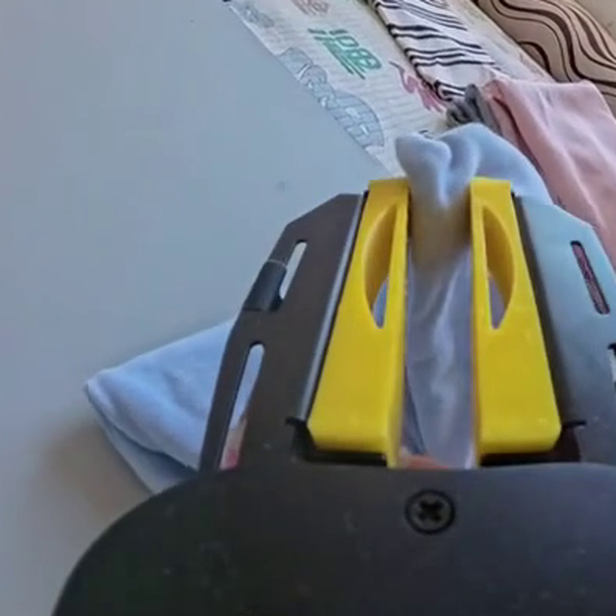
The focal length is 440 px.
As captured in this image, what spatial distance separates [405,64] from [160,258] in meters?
0.496

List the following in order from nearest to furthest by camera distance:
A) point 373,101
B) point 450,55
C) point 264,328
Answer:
point 264,328
point 373,101
point 450,55

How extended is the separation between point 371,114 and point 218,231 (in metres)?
0.269

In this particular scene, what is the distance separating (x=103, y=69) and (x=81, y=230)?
0.151 metres

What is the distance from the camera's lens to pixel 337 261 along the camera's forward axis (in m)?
0.095

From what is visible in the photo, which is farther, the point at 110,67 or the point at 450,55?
the point at 450,55

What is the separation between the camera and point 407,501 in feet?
0.185

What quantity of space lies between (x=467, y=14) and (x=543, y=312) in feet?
4.020

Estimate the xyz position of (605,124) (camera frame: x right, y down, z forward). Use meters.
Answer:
(0.486, -0.282, 0.550)

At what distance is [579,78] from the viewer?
966 millimetres

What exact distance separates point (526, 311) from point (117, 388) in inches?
7.57

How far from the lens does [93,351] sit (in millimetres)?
218

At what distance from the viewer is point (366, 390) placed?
7.5cm

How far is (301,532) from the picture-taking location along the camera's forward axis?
0.057 m

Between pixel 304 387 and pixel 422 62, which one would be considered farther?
pixel 422 62

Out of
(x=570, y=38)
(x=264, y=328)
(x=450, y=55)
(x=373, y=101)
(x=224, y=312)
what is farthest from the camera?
(x=570, y=38)

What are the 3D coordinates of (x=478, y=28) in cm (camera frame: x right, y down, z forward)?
(41.9, -71.3, 89.5)

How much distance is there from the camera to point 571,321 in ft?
0.237

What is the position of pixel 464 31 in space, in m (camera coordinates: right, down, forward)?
(0.299, -0.552, 0.712)

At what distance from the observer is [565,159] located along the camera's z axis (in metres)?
0.461

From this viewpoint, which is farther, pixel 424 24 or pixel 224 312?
pixel 424 24

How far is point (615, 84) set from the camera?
919mm
